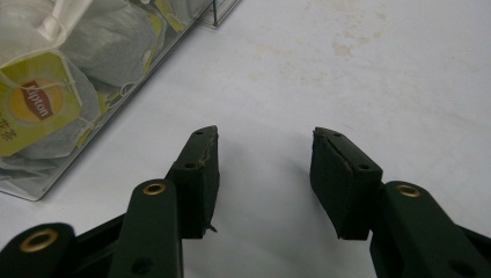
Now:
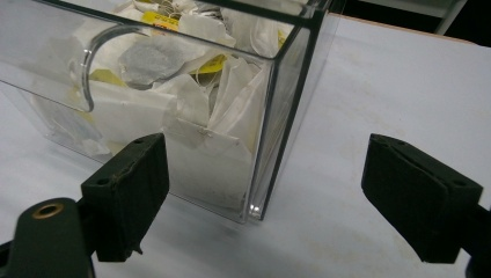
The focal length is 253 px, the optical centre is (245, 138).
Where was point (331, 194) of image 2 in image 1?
[285, 17]
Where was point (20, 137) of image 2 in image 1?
out of view
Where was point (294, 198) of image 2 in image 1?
[250, 18]
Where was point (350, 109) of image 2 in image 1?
out of view
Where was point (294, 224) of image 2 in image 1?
[246, 33]
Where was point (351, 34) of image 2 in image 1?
out of view
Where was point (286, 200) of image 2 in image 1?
[242, 20]
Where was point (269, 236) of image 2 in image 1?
[222, 40]
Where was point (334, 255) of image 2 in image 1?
[277, 52]
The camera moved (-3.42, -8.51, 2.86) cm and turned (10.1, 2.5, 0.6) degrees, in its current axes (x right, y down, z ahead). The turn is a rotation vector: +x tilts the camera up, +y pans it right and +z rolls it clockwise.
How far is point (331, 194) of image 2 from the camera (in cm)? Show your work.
Same point in image 1: (285, 17)
Lens distortion: small
Without the rotation = (285, 17) rotated by (-10.1, -2.5, -0.6) degrees = (271, 68)
Disparity in y = 68 - 194 = -126 px
Pixels from centre = 68 - 138 = -70 px
Depth = (focal length × move down - pixels from centre × move ahead) / disparity = (253 × (-8.51) - (-70) × 2.86) / (-126) = (-2153.03 - (-200.2)) / (-126) = -1952.83 / (-126) = 15.5 cm
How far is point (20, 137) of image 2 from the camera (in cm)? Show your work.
Same point in image 1: out of view, so can't triangulate
Estimated depth ≈ 16.9 cm
